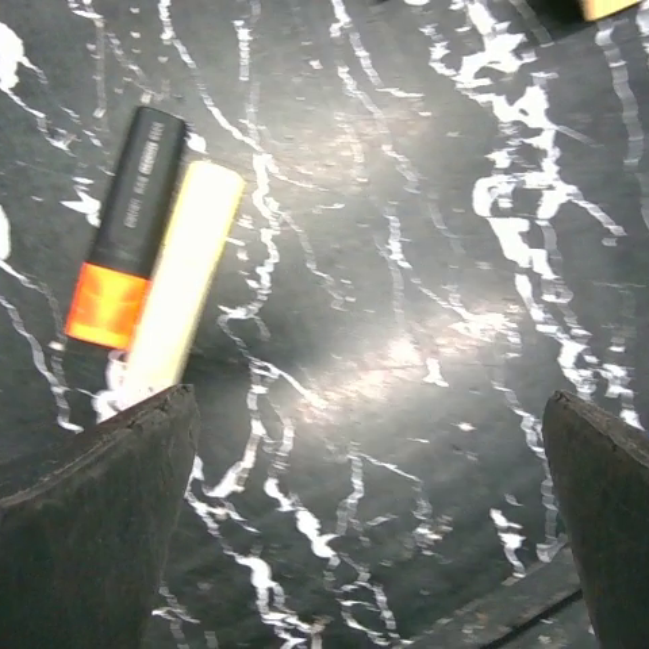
Would pulling the orange-banded black marker at (111, 291) to the right bring it closer to the centre of the photo? yes
I want a half-size crop that excludes the pale yellow stick at (207, 202). Which half do I discard, right or left? left
